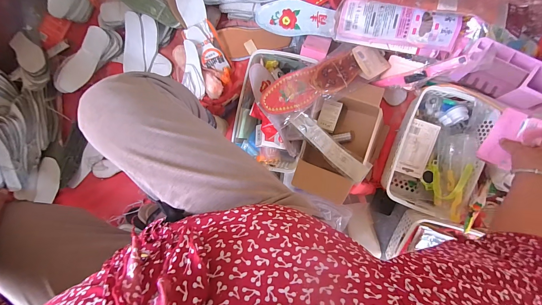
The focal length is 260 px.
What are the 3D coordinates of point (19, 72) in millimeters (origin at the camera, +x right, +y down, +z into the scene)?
(-742, -237, 754)

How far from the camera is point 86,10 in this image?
0.77 metres

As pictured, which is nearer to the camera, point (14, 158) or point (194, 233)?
point (194, 233)

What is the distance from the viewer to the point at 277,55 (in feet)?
2.17

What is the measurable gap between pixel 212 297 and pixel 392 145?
26.35 inches

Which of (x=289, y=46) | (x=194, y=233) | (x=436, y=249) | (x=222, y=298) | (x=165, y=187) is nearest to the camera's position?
(x=222, y=298)

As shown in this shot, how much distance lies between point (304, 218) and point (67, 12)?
3.116 feet

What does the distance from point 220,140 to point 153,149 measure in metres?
0.09

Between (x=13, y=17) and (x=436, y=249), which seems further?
(x=13, y=17)

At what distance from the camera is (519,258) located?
0.924 feet

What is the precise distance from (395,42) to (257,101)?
371mm

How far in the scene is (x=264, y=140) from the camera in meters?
0.64

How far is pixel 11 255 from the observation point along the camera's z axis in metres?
0.42

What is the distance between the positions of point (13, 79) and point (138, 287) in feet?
3.11

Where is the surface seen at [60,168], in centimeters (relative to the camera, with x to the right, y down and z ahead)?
(-68.3, 5.3, 82.9)

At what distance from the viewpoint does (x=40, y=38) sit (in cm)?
79.4

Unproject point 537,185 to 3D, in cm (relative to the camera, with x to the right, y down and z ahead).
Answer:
(40.5, 5.0, 38.7)

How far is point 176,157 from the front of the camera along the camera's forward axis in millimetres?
322

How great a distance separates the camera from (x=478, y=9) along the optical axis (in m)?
0.55

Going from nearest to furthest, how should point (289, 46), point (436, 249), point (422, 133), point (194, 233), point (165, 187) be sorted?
point (194, 233) → point (436, 249) → point (165, 187) → point (422, 133) → point (289, 46)

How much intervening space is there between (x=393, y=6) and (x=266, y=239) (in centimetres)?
65.1

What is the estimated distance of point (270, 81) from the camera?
657 mm
